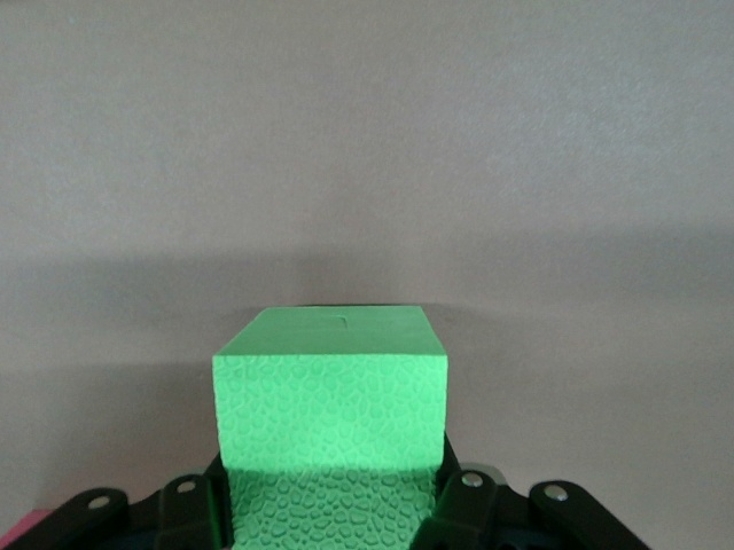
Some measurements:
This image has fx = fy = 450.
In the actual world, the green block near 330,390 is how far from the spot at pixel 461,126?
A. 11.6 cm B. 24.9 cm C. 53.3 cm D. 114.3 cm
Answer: A
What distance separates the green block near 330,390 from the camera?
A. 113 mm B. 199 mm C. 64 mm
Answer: A
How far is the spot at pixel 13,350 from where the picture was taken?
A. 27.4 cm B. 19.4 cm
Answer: B
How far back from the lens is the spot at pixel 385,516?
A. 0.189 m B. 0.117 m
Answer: B
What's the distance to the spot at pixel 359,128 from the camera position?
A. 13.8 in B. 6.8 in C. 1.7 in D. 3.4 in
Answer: B
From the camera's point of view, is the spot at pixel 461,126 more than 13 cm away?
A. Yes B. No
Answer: A
